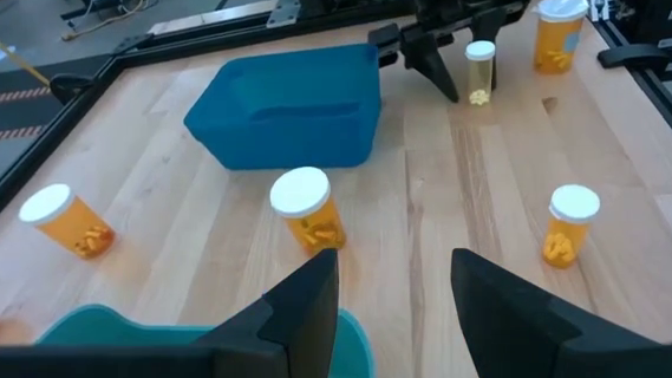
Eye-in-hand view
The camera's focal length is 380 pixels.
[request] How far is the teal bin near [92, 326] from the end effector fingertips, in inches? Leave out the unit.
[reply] 8.8
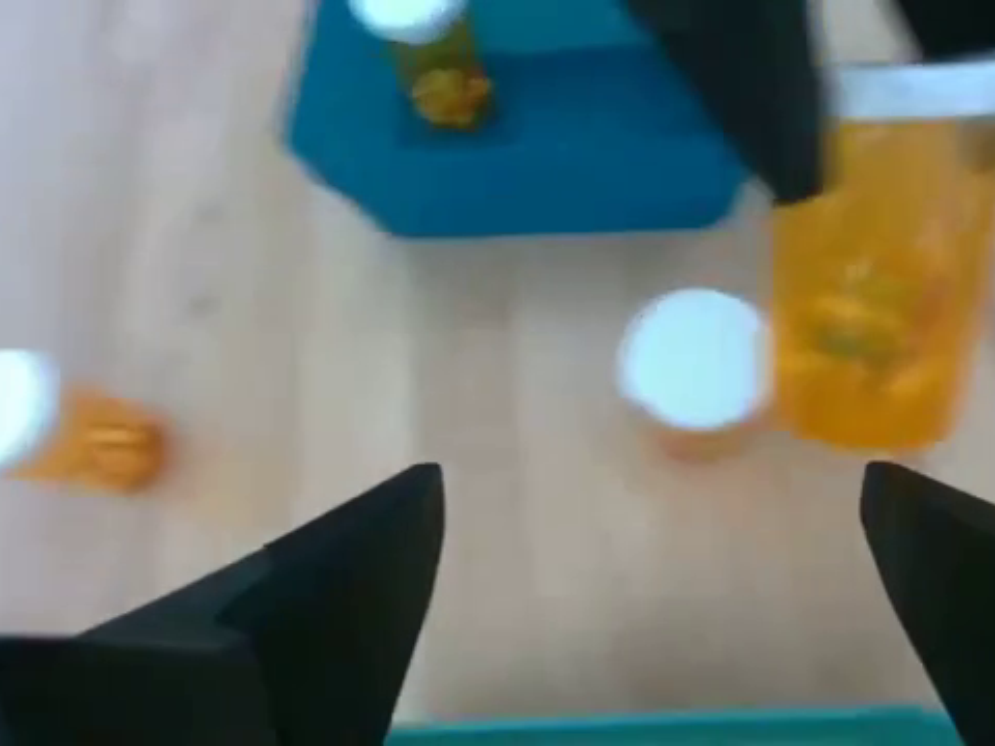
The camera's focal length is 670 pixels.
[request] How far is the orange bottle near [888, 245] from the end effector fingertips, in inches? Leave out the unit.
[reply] 2.1
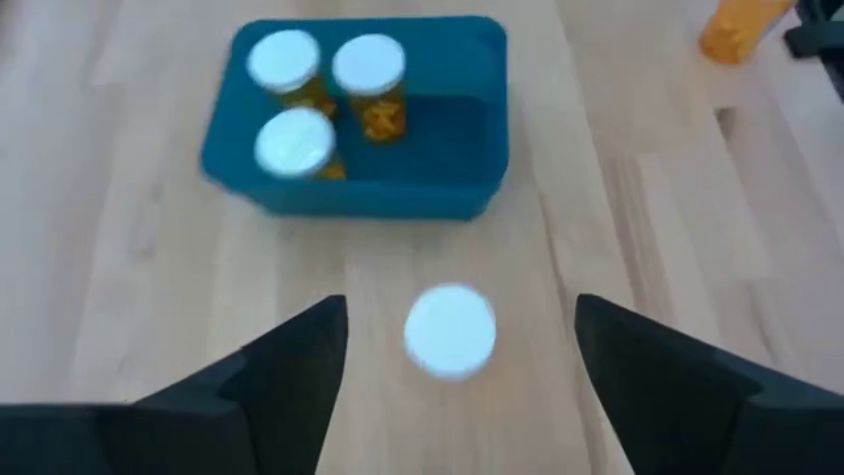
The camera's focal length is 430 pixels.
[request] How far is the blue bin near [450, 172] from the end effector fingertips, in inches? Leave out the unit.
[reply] 8.5
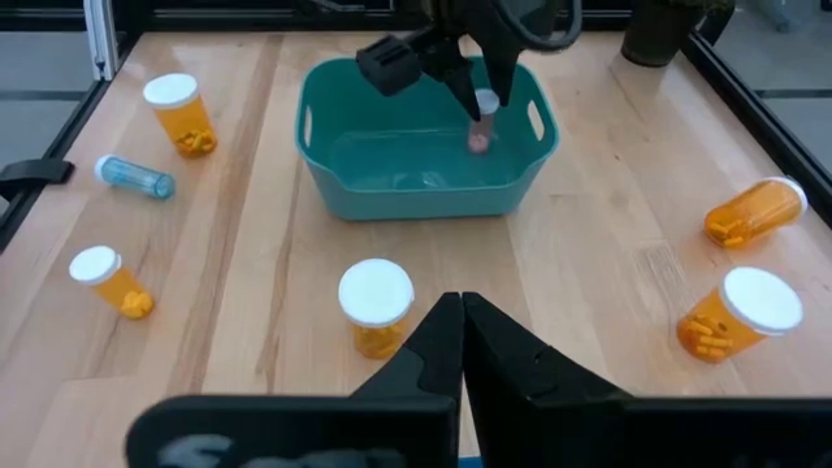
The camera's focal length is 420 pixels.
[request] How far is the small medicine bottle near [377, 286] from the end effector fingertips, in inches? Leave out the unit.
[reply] 6.0
